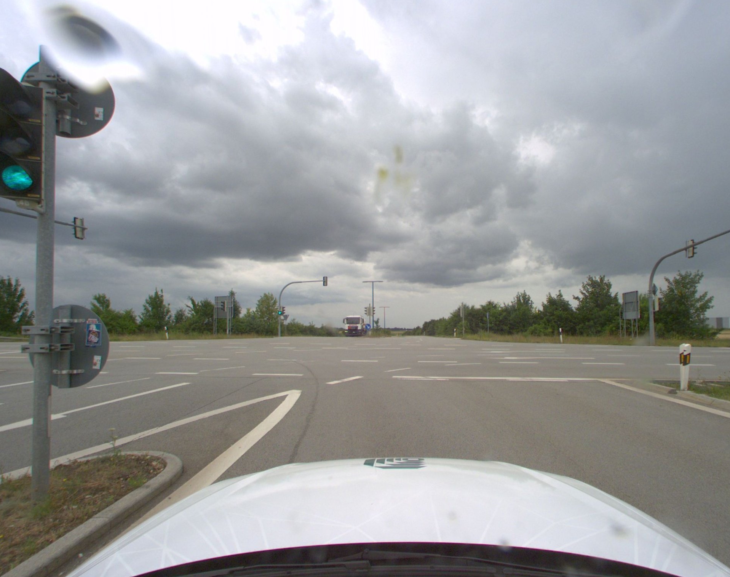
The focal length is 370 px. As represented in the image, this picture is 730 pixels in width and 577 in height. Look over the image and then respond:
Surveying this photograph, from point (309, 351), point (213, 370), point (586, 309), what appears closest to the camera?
point (213, 370)

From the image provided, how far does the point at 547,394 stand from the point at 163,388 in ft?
27.9

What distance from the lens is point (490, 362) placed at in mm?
12946

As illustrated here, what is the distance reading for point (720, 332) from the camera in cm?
2824

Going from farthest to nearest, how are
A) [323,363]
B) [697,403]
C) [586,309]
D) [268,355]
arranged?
[586,309], [268,355], [323,363], [697,403]

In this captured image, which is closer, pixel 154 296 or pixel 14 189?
pixel 14 189

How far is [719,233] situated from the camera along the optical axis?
1837 cm

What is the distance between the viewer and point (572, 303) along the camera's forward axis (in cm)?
3823

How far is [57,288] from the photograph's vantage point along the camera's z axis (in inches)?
135

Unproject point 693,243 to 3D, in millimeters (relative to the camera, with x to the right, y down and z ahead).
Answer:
(19078, -2574, 20472)

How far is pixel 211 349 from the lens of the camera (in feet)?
68.6

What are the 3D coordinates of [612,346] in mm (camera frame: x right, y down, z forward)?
(15356, 3519, 21731)

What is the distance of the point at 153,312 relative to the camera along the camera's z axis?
132 feet

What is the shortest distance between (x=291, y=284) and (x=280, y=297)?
1848 millimetres

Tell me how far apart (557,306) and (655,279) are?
50.7 ft

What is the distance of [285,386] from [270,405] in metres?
1.97

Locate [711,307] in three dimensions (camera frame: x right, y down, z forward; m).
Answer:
(28.17, 1.52, 28.12)

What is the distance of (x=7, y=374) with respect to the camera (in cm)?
1138

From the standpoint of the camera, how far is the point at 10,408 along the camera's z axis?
705 cm

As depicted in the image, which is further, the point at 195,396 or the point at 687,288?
the point at 687,288

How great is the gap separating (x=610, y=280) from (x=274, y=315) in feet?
125

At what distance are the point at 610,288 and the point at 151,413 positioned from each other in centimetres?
4103

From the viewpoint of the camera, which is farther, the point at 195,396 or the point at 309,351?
the point at 309,351
